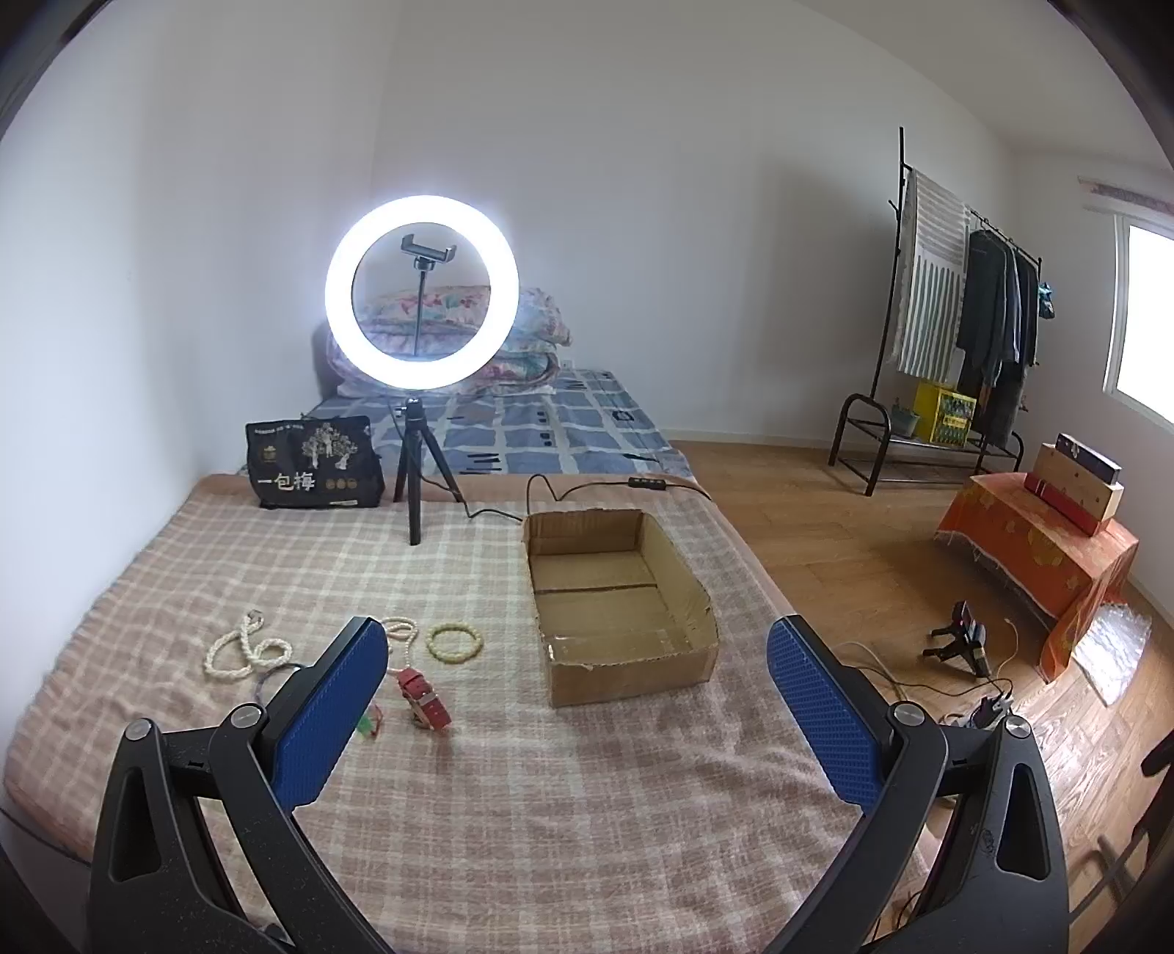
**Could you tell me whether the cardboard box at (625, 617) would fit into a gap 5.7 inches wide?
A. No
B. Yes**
A.

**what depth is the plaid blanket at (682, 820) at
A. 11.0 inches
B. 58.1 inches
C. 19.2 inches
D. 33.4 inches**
A.

